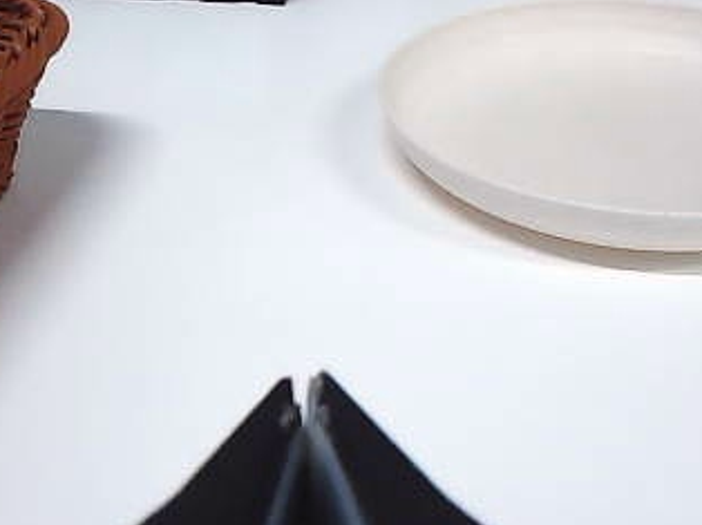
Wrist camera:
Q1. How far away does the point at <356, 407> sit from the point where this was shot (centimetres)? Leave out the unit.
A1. 12.0

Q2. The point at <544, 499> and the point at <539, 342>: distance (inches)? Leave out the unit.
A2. 2.5

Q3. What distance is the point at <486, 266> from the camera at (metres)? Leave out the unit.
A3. 0.353

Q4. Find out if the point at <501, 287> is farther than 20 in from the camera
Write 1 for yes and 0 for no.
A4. 0

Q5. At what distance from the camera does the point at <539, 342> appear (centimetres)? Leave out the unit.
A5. 31.9

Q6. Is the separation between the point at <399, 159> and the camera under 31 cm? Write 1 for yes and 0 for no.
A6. 0

